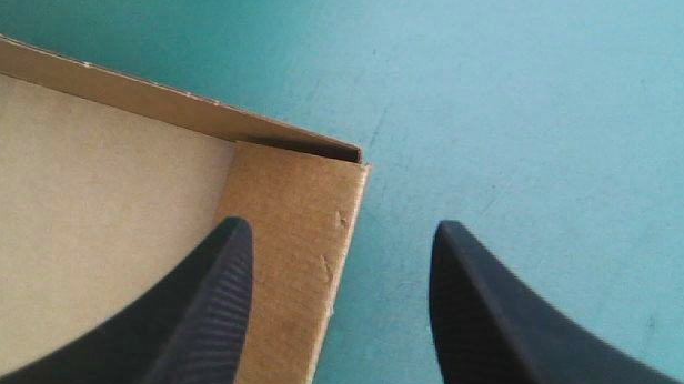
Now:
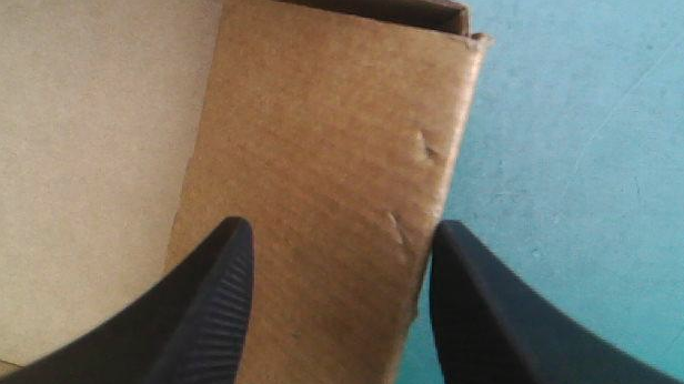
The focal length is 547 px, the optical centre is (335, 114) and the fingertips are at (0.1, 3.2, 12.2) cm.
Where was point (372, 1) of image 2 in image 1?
[317, 146]
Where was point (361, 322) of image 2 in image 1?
[303, 320]
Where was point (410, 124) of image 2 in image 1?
[333, 208]
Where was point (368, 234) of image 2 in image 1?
[310, 270]
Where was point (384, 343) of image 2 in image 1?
[314, 328]
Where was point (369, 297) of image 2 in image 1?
[308, 305]
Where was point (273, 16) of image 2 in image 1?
[266, 154]
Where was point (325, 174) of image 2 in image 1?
[289, 240]
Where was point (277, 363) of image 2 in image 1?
[253, 360]
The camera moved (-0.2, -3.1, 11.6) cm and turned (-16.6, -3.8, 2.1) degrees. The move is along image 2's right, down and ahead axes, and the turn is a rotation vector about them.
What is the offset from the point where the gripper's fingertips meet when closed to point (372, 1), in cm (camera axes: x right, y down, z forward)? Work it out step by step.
Same point in image 1: (317, 146)
Lens distortion: small, but there's too little parallax to triangulate reliably
Depth: about 13.6 cm
Right of the camera = (x - centre x) * depth / focal length = (372 - 335) * 13.6 / 547 = 0.9 cm
Down from the camera = (y - centre y) * depth / focal length = (1 - 114) * 13.6 / 547 = -2.8 cm
Offset = (right, down, depth) - fingertips = (0.9, -2.8, 13.6) - (0.1, 3.2, 12.2) = (0.8, -6.0, 1.4) cm
Between the fingers? no
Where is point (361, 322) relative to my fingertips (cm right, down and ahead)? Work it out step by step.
Same point in image 1: (303, 320)
Lens distortion: small
Corrected for the turn = (303, 320) rotated by (16.6, 3.8, -2.1) degrees = (345, 153)
Parallax in y = 153 - 322 = -169 px
Pixels from centre = 153 - 114 = 39 px
Depth = (focal length * move down - pixels from centre * move ahead) / parallax = (547 * (-3.1) - 39 * 11.6) / (-169) = (-1695.7 - 452.4) / (-169) = -2148.1 / (-169) = 12.7 cm
Right of the camera = (x - centre x) * depth / focal length = (361 - 335) * 12.7 / 547 = 0.6 cm
Down from the camera = (y - centre y) * depth / focal length = (322 - 114) * 12.7 / 547 = 4.8 cm
Offset = (right, down, depth) - fingertips = (0.6, 4.8, 12.7) - (0.1, 3.2, 12.2) = (0.5, 1.6, 0.5) cm
Between the fingers? maybe
